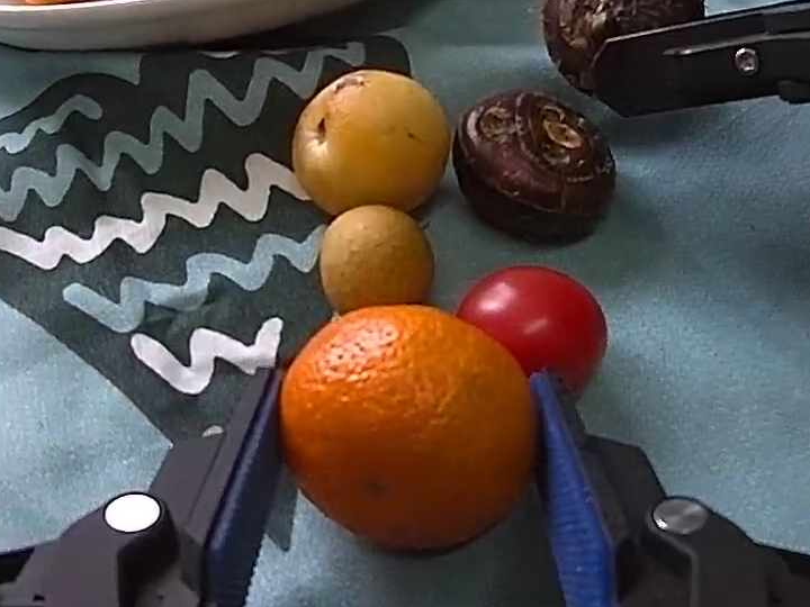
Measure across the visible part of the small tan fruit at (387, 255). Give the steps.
Actual span ~ 2.5 cm
Opposite edges: (317, 264), (431, 250)
Apparent span = sqrt((431 - 317)**2 + (264 - 250)**2) = 115 px
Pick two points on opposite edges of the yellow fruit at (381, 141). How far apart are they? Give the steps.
Actual span ~ 3.8 cm
Opposite edges: (291, 144), (450, 139)
Apparent span = sqrt((450 - 291)**2 + (144 - 139)**2) = 159 px
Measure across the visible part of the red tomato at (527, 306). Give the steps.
Actual span ~ 2.9 cm
Opposite edges: (488, 274), (599, 365)
Apparent span = sqrt((599 - 488)**2 + (365 - 274)**2) = 144 px
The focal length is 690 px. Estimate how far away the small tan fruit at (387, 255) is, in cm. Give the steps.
Distance = focal length * actual span / apparent span = 690 * 2.5 / 115 = 15.0 cm
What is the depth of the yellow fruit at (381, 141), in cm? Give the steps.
Distance = focal length * actual span / apparent span = 690 * 3.8 / 159 = 16.5 cm
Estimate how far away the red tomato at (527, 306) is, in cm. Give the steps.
Distance = focal length * actual span / apparent span = 690 * 2.9 / 144 = 13.9 cm
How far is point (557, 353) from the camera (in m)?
0.130
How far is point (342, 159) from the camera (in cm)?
15.6
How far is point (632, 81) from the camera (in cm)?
15.0
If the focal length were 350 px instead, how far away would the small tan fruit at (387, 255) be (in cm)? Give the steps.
Distance = focal length * actual span / apparent span = 350 * 2.5 / 115 = 7.6 cm
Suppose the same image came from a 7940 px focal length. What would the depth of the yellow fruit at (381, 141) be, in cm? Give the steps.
Distance = focal length * actual span / apparent span = 7940 * 3.8 / 159 = 189.8 cm
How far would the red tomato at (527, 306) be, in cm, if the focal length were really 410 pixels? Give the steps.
Distance = focal length * actual span / apparent span = 410 * 2.9 / 144 = 8.3 cm
